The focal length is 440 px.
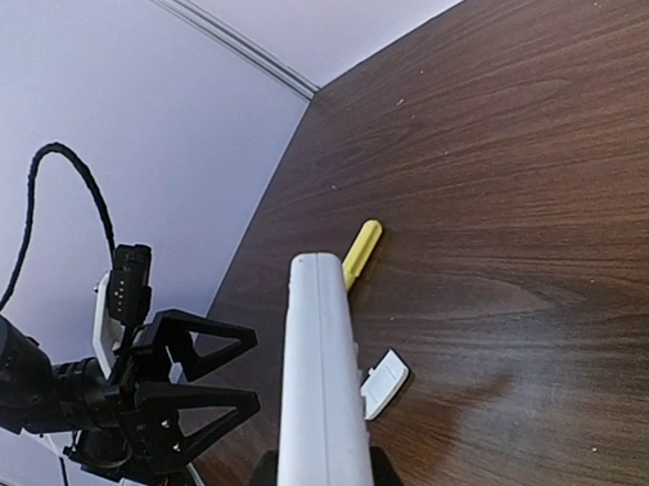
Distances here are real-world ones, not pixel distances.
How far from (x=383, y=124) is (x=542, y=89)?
0.803ft

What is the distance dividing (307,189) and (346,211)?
151 mm

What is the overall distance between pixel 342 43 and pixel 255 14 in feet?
0.614

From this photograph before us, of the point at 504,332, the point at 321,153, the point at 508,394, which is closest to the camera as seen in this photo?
the point at 508,394

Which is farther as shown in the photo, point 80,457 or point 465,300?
point 80,457

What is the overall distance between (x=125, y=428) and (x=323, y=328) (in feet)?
0.772

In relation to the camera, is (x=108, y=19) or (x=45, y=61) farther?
(x=108, y=19)

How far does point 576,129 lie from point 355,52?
0.586m

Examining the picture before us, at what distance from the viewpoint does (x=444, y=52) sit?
19.64 inches

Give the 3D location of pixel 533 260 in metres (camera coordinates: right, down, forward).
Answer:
(0.135, 0.012, 0.259)

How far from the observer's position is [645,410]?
0.514 ft

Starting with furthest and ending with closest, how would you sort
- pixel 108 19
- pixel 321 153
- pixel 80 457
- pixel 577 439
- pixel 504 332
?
pixel 108 19
pixel 321 153
pixel 80 457
pixel 504 332
pixel 577 439

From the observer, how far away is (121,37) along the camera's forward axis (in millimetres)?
744

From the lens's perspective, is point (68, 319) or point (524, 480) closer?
point (524, 480)

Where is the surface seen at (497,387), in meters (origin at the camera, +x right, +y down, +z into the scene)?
(0.103, 0.086, 0.236)

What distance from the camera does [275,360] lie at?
47.1 cm

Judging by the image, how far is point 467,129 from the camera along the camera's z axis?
38.6 centimetres

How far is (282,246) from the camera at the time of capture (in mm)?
617

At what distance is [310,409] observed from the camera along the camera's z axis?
78 millimetres

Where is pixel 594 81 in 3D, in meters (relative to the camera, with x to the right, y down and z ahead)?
(0.207, -0.122, 0.274)

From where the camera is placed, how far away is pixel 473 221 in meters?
0.324

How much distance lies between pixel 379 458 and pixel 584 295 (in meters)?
0.190

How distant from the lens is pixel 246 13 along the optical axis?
77.6 centimetres
